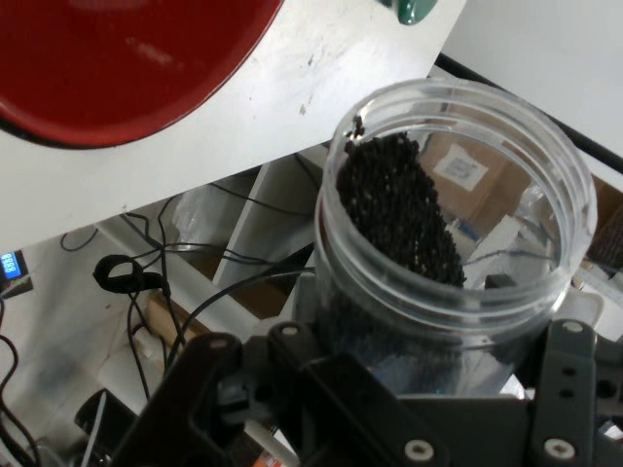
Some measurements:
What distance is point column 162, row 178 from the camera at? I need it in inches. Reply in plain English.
Its depth is about 14.3 in.
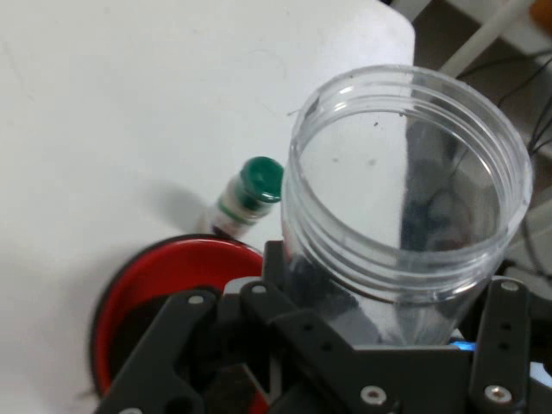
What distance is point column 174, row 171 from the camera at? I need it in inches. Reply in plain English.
Its depth is about 18.1 in.
